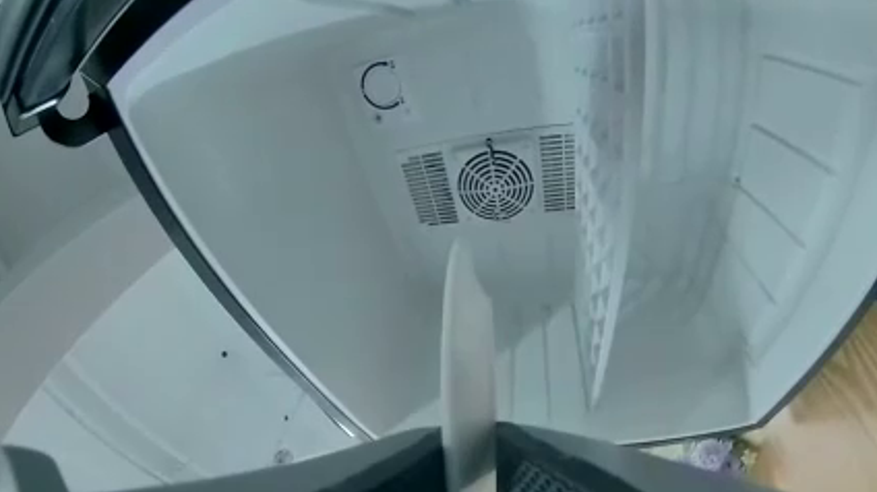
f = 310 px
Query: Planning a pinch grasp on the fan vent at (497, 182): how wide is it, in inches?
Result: 3.0 in
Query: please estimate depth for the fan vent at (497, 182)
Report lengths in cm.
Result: 31.8 cm
